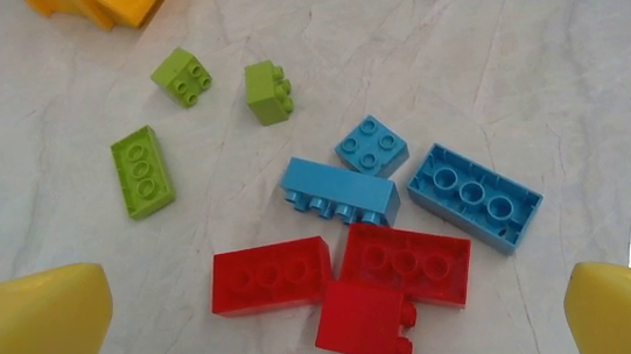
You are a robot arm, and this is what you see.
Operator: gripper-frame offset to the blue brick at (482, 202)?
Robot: 78 mm right, 75 mm down, 129 mm forward.
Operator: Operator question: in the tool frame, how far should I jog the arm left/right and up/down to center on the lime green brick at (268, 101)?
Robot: 43 mm left, 52 mm down.
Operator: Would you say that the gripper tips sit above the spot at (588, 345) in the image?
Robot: Yes.
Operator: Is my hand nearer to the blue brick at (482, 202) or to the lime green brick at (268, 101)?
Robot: The blue brick.
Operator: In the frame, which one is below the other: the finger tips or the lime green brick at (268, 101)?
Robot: The finger tips.
